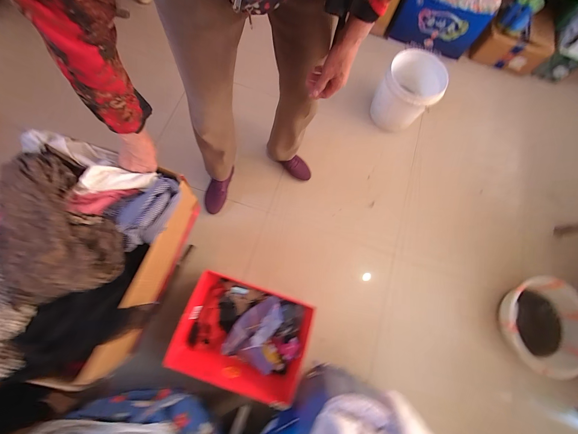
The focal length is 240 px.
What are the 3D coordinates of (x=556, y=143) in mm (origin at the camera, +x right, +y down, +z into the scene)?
(1430, -392, 1303)

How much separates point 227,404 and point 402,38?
1.760 m

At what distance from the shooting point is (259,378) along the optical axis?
70.7cm

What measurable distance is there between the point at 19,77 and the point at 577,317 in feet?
9.086

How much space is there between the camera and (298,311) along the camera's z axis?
76.4 centimetres

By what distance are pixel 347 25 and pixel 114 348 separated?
0.779 m

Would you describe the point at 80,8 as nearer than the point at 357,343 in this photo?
Yes

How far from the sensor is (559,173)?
1243mm

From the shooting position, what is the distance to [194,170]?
1240 millimetres

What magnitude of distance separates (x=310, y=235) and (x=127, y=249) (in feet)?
2.409

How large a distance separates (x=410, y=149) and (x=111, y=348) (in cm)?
130.4

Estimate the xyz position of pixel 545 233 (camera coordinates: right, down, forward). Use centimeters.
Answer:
(114.4, 7.4, 108.6)

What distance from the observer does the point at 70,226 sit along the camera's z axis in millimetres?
458

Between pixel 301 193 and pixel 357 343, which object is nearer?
pixel 357 343

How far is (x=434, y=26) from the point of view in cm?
116.1

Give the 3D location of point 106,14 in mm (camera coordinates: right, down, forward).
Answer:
(-218, -242, 292)

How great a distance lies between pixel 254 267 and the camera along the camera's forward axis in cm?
101.2

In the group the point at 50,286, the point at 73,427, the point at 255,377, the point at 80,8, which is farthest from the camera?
the point at 255,377

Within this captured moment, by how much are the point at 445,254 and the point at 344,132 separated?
0.731m

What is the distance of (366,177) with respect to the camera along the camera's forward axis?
1.128 metres

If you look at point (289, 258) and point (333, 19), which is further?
point (289, 258)

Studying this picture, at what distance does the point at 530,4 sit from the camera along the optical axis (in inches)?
43.74

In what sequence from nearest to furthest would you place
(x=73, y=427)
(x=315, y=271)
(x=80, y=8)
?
(x=80, y=8), (x=73, y=427), (x=315, y=271)
